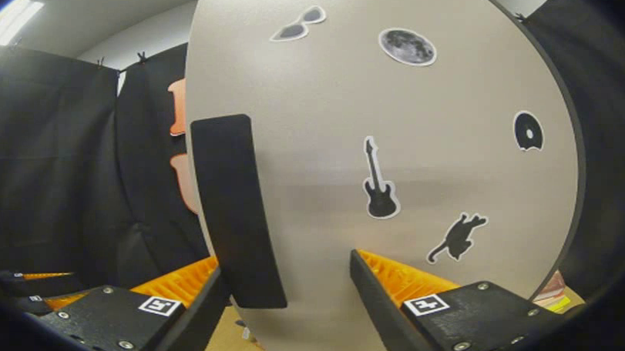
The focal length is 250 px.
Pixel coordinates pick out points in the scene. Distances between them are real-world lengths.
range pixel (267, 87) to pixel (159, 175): 75cm
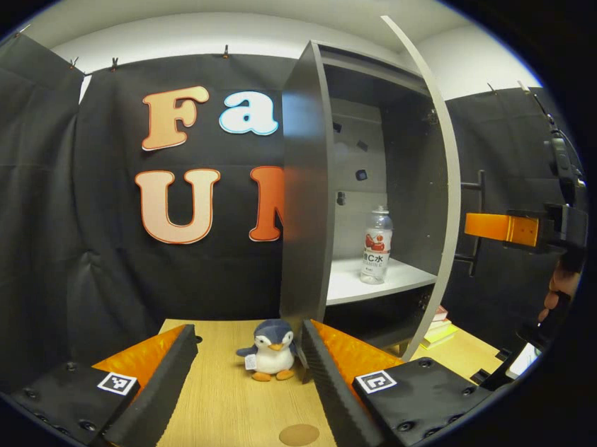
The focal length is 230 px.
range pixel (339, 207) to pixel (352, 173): 14cm
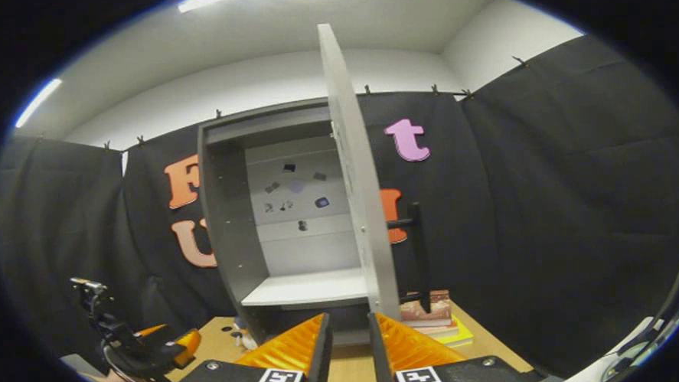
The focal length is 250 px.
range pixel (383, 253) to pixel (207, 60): 221cm
